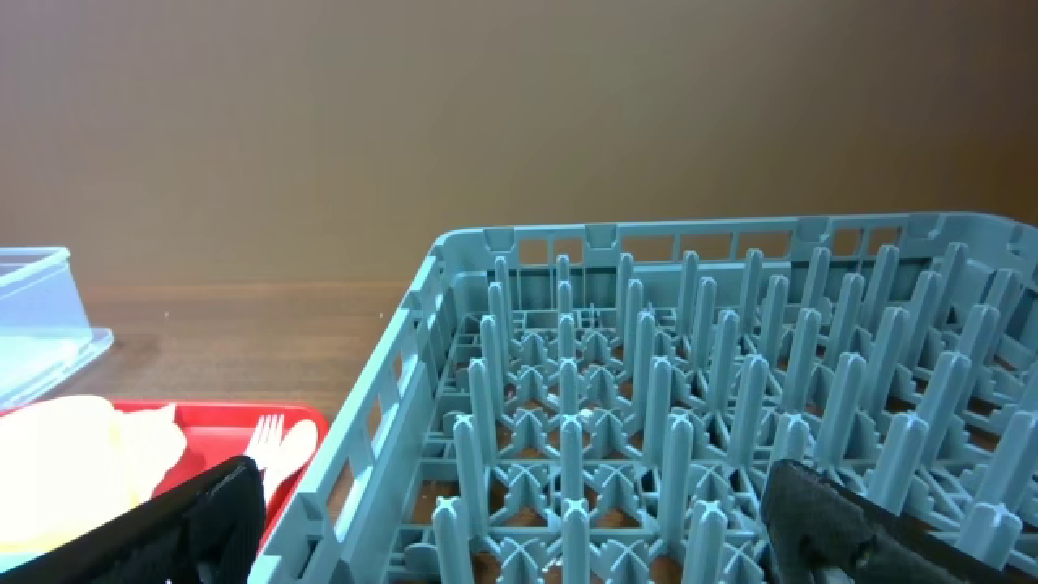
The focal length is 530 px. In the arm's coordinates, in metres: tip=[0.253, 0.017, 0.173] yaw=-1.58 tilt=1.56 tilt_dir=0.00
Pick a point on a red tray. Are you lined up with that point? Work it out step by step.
Red tray: pixel (218, 422)
Going straight down, the gripper lands: below the picture
Gap right in the picture ~ -0.240 m
Gap up in the picture ~ 0.248 m
Picture right, in the arm's axes = (cos(yaw), sin(yaw)) = (cos(-1.58), sin(-1.58)) = (-0.009, -1.000)
Picture up, in the arm's axes = (-sin(yaw), cos(yaw)) = (1.000, -0.009)
Move = gap right * picture right + gap up * picture up = -0.240 * (-0.009, -1.000) + 0.248 * (1.000, -0.009) = (0.250, 0.238) m
Target = tip + move = (0.253, 0.017) + (0.250, 0.238) = (0.503, 0.255) m
Length of the move = sqrt(0.250**2 + 0.238**2) = 0.345 m
Lined up (within 0.02 m)? 0.345 >= 0.02, so no
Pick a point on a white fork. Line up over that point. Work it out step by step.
White fork: pixel (265, 440)
Going straight down, the gripper lands: below the picture
Gap right in the picture ~ -0.191 m
Gap up in the picture ~ 0.221 m
Picture right, in the arm's axes = (cos(yaw), sin(yaw)) = (cos(-1.58), sin(-1.58)) = (-0.009, -1.000)
Picture up, in the arm's axes = (-sin(yaw), cos(yaw)) = (1.000, -0.009)
Move = gap right * picture right + gap up * picture up = -0.191 * (-0.009, -1.000) + 0.221 * (1.000, -0.009) = (0.223, 0.189) m
Target = tip + move = (0.253, 0.017) + (0.223, 0.189) = (0.476, 0.206) m
Length of the move = sqrt(0.223**2 + 0.189**2) = 0.292 m
Lined up before moving (within 0.02 m)? 0.292 >= 0.02, so no
